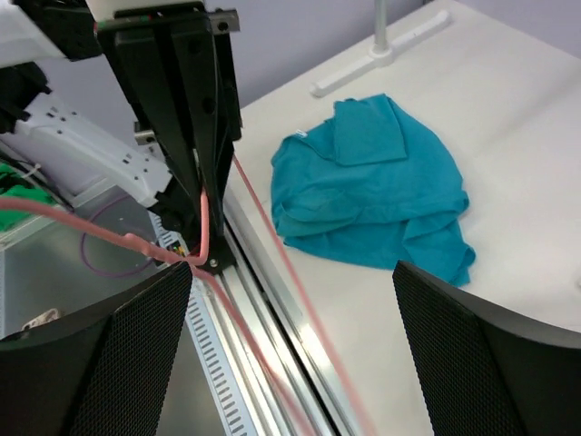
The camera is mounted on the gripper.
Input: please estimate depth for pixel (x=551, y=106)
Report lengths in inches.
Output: Around 24.8 in.
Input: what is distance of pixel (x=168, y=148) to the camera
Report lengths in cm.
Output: Around 21.6 cm.
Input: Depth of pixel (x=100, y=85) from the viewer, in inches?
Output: Around 27.6 in.
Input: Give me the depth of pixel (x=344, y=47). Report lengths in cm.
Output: Around 90.9 cm.
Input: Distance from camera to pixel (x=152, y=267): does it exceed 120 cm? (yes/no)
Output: No.
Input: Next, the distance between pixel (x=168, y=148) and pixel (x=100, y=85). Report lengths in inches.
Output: Around 24.3 in.
